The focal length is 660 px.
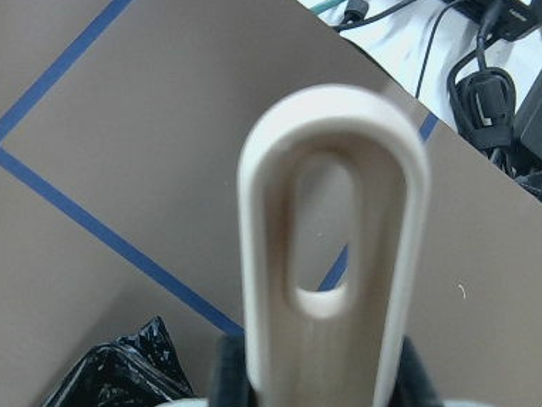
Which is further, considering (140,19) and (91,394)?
(140,19)

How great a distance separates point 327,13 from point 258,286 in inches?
22.79

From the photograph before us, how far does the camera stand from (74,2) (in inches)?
18.98

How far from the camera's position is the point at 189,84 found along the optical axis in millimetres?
492

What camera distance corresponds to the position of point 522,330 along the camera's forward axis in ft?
1.731

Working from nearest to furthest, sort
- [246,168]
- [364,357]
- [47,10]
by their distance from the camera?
[246,168], [364,357], [47,10]

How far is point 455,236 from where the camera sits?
1.746 ft

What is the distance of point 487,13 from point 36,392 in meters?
0.570

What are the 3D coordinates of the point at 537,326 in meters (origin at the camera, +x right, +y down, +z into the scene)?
(0.216, 0.100, 0.533)

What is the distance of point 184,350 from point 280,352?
315 millimetres

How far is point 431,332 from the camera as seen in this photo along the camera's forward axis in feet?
1.635

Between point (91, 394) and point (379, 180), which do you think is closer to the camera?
point (379, 180)

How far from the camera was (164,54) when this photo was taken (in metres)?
0.493

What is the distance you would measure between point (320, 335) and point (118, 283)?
320mm

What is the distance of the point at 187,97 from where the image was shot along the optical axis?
1.603 feet

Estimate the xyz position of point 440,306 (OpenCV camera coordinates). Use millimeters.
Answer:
(131, 80, 507)

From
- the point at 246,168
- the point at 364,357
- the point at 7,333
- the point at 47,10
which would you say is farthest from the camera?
the point at 47,10

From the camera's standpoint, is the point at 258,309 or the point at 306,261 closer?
the point at 258,309

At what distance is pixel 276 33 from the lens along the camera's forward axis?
53.0 cm

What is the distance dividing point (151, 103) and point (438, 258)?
0.825 ft

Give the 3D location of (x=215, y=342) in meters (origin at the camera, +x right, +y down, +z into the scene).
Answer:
(-0.038, 0.096, 0.450)

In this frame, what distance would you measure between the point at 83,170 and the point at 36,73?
7.6 centimetres

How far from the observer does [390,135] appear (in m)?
0.109
